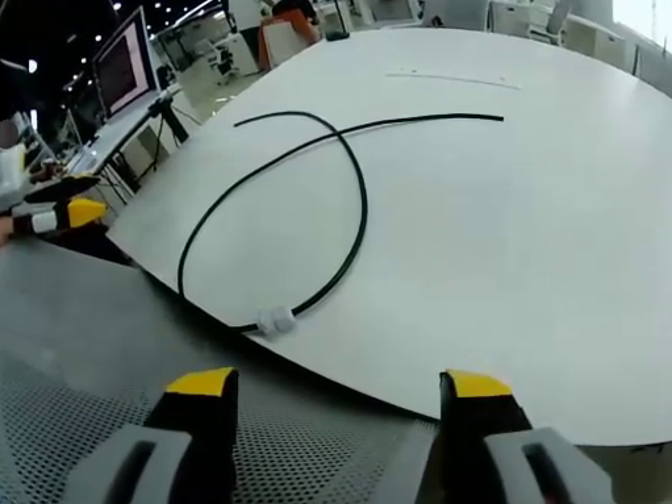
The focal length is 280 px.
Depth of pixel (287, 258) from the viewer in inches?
That's 11.2 inches.
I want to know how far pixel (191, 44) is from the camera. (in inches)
Close to 145.7 inches.
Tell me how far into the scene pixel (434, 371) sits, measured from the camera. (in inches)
I'd say 7.3 inches.
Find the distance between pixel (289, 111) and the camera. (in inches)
The camera is 19.8 inches from pixel (289, 111).
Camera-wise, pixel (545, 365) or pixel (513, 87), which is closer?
Pixel (545, 365) is the nearer one.
